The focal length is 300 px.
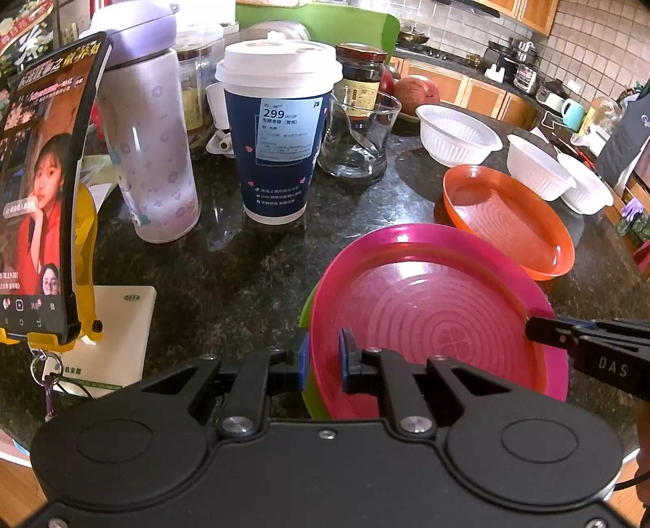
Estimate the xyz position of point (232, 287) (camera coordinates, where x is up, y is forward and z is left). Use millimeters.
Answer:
(-16, 225, 73)

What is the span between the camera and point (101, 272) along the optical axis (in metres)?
0.212

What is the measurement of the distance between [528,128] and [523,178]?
109.02 inches

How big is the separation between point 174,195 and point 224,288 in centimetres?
8.7

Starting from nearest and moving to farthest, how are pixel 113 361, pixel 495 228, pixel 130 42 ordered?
pixel 130 42, pixel 113 361, pixel 495 228

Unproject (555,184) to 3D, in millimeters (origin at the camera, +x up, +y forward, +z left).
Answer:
(115, 325, -318)

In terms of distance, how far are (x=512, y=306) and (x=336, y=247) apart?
157mm

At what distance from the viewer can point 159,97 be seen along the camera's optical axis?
15.7 cm

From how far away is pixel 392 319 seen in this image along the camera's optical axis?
19.1 centimetres

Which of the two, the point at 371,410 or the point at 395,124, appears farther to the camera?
the point at 395,124

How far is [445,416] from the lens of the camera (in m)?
0.073

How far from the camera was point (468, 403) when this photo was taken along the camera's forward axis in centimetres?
6.3

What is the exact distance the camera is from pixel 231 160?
0.334 meters

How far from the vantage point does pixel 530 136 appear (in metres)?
0.617

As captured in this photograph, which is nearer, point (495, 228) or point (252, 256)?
point (252, 256)

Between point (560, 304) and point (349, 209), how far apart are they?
253mm

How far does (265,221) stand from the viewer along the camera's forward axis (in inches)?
10.66
